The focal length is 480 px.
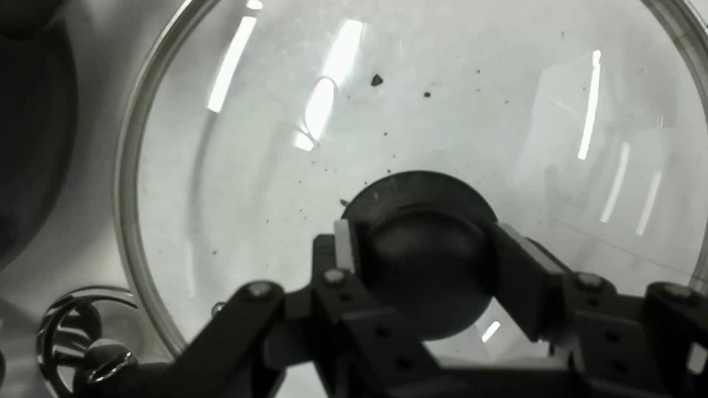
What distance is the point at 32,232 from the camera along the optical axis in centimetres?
24.4

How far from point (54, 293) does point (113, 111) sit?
0.120m

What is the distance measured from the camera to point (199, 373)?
0.292 ft

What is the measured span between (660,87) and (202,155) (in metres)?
0.228

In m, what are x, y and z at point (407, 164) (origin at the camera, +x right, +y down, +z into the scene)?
(0.027, -0.018, 0.249)

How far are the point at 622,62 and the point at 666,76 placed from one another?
0.021m

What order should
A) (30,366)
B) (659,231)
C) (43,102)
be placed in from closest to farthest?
(43,102) < (659,231) < (30,366)

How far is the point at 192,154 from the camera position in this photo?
258 mm

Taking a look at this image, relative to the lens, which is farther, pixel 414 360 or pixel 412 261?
pixel 412 261

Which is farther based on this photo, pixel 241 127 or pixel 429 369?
pixel 241 127

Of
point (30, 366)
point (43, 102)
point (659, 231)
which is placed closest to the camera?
point (43, 102)

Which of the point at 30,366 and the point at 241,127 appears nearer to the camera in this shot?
the point at 241,127

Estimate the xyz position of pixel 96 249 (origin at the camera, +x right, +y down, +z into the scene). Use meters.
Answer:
(-0.151, 0.030, 0.275)

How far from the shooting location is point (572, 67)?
0.233 metres

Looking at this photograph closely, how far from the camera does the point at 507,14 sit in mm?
230

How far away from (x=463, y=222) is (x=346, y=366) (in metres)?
0.070

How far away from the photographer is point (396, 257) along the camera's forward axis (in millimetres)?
151

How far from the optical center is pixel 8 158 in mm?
198

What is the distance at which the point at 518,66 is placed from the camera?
235 millimetres

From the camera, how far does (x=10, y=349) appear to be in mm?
297

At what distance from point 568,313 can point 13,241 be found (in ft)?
0.802

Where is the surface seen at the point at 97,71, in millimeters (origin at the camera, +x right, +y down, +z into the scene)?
(-137, -68, 252)

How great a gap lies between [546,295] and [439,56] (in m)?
0.142
